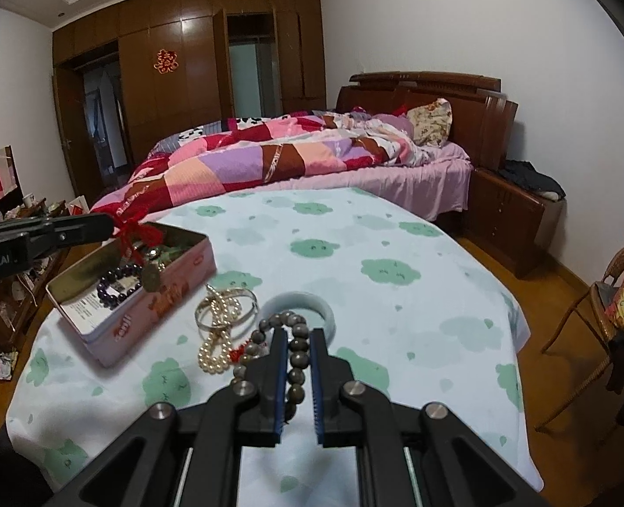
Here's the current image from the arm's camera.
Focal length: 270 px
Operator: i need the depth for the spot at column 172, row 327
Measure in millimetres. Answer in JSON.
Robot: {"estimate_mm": 247}
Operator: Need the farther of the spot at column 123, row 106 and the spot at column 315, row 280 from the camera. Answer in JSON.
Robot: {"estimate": "spot at column 123, row 106"}
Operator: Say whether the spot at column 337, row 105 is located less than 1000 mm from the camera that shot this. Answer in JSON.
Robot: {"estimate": false}
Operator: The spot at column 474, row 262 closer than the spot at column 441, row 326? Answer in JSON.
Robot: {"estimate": false}
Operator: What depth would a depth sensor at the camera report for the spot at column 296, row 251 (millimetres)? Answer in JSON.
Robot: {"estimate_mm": 361}
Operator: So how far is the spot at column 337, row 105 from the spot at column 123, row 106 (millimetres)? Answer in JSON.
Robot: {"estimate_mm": 2576}
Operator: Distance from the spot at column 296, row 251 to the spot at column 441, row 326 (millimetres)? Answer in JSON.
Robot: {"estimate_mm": 208}
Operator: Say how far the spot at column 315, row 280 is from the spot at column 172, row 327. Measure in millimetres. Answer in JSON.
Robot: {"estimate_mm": 168}
